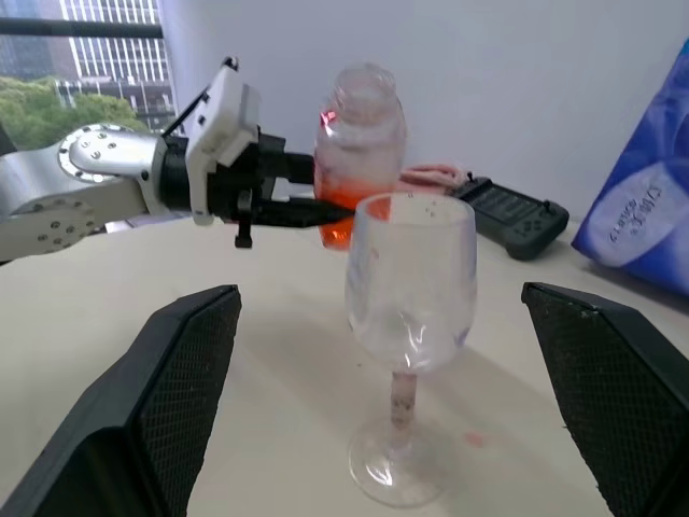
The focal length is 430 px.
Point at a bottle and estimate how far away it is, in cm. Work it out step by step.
Position in the image: (362, 131)
Edges: (320, 129), (405, 143)
Size in the image = √((405 − 320)² + (143 − 129)²) = 86 px
Physical size ≈ 6.1 cm
Distance = focal length × physical size ÷ size in the image = 430 × 6.1 ÷ 86 = 30.5 cm
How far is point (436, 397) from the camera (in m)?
0.320
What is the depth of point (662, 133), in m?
0.453
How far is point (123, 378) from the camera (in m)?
0.062
